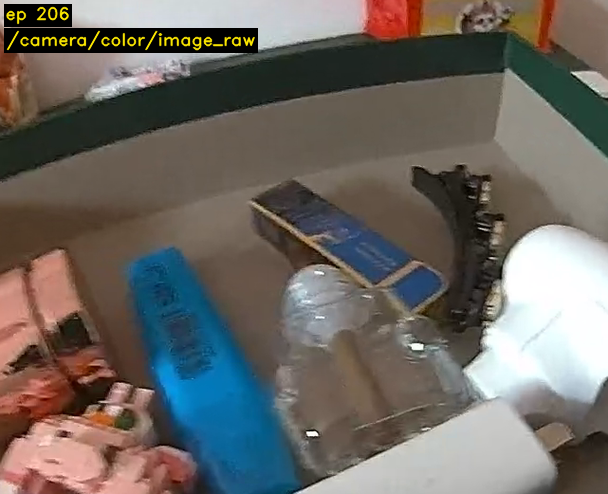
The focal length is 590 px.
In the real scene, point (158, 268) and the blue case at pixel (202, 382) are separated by 5 cm, point to point.
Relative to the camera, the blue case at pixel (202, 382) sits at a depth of 15 cm.
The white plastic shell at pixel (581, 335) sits 12 cm from the camera.
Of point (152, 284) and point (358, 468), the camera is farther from point (152, 284).
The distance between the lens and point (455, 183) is 21 cm.
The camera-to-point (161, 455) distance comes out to 13 cm.
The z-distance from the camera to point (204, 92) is 21 cm.
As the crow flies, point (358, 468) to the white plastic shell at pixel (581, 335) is 6 cm.
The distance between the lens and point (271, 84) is 21 cm.
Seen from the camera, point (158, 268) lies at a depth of 19 cm.
